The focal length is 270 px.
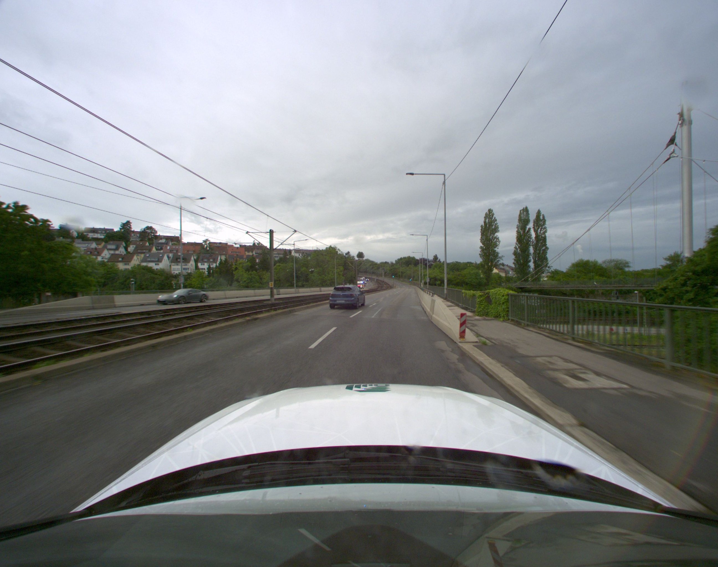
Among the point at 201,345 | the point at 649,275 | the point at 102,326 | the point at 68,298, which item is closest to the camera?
the point at 201,345

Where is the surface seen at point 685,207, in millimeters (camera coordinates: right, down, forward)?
(57800, -13222, 48261)

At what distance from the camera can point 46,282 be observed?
20.8 metres

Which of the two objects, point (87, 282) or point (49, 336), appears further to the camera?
point (87, 282)

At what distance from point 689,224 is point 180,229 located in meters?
80.4

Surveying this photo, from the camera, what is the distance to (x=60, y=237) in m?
22.9

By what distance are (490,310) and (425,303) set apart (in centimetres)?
488

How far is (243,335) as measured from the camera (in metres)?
7.70

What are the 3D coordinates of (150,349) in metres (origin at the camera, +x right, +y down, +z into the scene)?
(-4.73, 1.48, 5.95)

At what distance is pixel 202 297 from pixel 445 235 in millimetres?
22657

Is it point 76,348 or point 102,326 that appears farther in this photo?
point 102,326

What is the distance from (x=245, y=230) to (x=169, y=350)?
56.3 feet

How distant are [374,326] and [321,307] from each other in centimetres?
800

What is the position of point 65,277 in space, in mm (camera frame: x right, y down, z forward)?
(-23795, -352, 21427)

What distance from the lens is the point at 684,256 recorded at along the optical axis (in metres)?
14.4

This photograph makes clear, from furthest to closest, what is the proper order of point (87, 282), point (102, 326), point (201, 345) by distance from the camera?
point (87, 282), point (102, 326), point (201, 345)

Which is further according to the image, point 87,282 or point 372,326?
point 87,282

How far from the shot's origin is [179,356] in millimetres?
5565

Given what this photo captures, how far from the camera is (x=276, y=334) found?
7.87 meters

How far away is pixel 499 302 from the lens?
10.5 metres

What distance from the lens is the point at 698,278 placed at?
44.7ft

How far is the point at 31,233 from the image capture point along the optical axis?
1922 cm

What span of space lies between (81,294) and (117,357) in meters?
23.2
